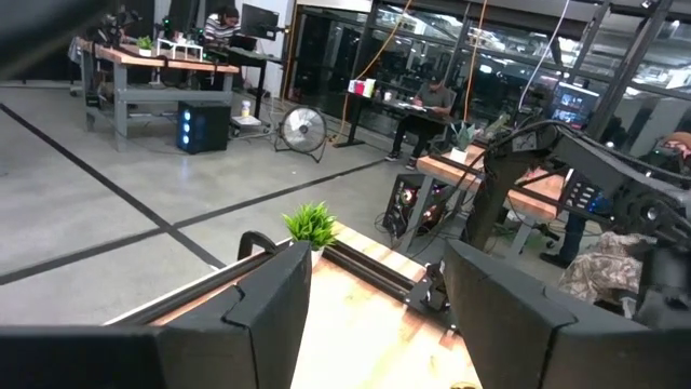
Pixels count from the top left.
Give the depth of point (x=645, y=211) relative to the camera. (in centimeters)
43.7 centimeters
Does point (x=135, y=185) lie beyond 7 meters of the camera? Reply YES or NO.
NO
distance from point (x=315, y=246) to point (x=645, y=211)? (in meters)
0.604 meters
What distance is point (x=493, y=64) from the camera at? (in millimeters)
4549 millimeters
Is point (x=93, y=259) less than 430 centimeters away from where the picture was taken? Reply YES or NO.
YES
